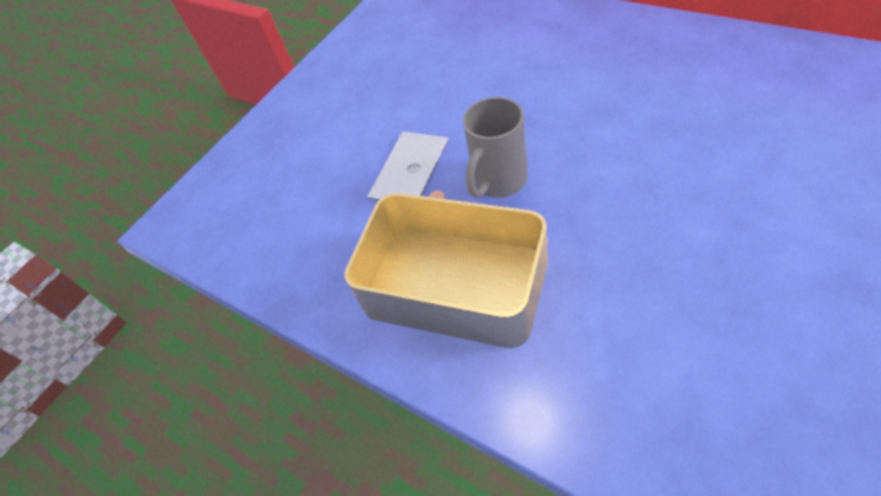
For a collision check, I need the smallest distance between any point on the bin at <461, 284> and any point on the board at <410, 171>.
3 centimetres
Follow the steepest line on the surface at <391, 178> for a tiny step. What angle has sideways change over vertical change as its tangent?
90 degrees
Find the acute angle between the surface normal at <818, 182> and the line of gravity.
0 degrees
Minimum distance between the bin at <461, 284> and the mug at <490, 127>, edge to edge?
3 centimetres
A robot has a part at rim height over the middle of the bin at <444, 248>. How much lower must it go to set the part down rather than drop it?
7 centimetres
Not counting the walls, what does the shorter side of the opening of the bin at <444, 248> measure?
12 centimetres
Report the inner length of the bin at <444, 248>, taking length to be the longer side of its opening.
19 centimetres
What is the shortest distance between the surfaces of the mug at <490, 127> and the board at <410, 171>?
5 centimetres
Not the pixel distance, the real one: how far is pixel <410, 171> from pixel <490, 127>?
13 centimetres
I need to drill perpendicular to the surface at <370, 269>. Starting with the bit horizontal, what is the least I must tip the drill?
1 degree
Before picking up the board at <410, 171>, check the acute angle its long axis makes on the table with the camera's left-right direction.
70 degrees
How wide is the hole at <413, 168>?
2 centimetres
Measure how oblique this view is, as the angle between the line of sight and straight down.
37 degrees
